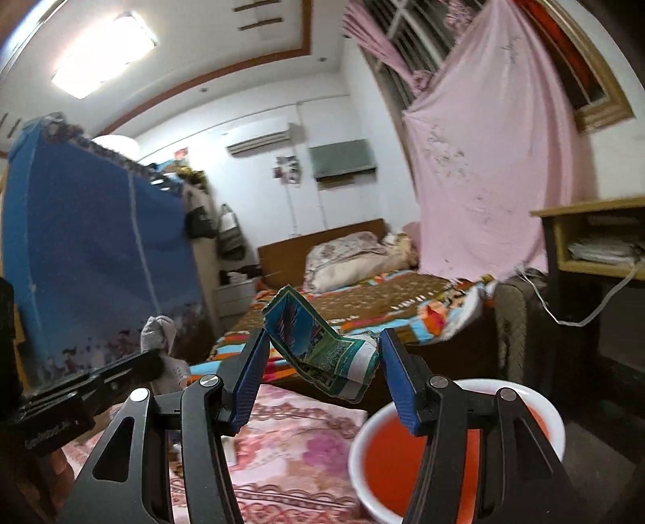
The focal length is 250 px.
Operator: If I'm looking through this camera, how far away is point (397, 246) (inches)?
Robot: 86.0 in
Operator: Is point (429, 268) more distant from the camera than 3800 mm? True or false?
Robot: False
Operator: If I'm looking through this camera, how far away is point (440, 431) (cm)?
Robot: 5.1 cm
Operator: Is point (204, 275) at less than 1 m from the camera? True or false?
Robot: False
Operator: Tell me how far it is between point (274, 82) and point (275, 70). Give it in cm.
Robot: 20.8 cm
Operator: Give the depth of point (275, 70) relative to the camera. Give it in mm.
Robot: 2403 mm
